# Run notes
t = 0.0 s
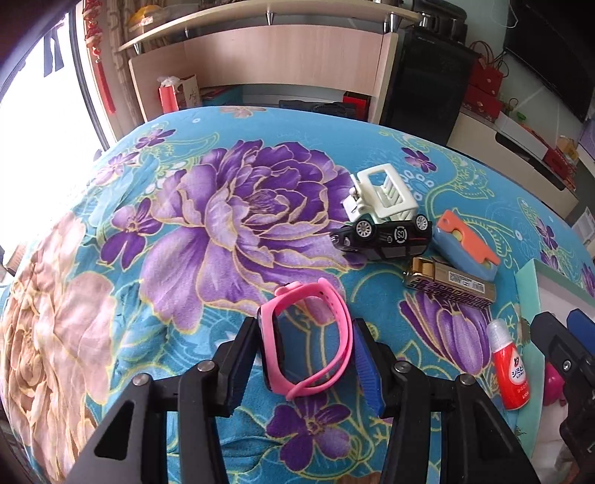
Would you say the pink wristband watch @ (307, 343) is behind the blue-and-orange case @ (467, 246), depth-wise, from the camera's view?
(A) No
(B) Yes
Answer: A
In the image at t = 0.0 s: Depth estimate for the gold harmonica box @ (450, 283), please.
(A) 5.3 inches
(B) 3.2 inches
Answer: A
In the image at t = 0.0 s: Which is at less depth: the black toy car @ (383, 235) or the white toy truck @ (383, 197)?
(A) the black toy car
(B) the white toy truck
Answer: A
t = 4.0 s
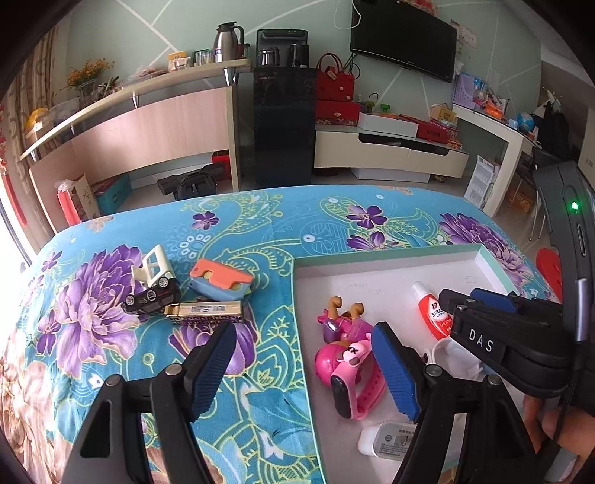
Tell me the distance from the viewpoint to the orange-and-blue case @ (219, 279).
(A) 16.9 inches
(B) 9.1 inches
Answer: B
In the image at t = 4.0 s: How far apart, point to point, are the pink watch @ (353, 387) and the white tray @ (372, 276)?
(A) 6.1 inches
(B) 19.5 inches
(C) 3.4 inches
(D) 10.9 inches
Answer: A
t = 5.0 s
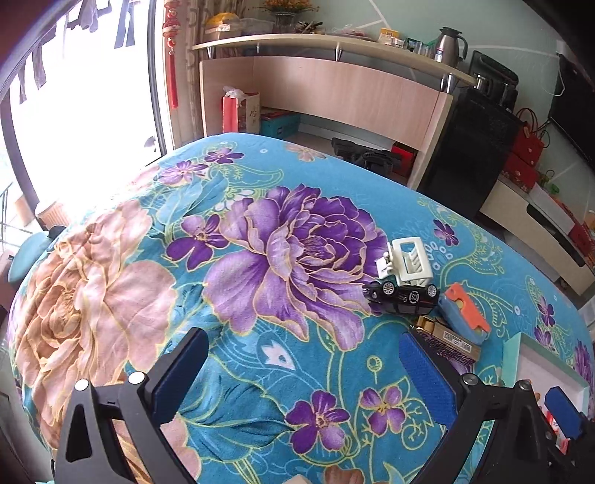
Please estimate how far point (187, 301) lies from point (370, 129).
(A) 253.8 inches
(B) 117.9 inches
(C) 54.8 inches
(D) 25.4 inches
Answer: C
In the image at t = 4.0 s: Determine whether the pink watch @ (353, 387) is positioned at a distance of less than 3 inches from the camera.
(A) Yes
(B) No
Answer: B
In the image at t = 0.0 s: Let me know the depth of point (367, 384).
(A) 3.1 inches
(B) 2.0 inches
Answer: A
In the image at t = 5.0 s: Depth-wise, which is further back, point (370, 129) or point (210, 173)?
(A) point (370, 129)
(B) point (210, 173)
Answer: A
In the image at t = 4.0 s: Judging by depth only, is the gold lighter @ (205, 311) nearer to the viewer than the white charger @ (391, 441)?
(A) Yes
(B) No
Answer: B
